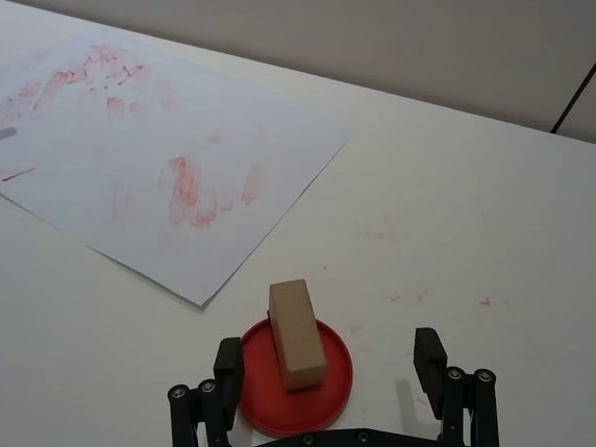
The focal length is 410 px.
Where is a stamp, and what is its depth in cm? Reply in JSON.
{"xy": [297, 333], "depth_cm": 19.4}
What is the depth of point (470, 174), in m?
0.329
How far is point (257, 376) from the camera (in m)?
0.209
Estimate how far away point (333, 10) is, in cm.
37.9
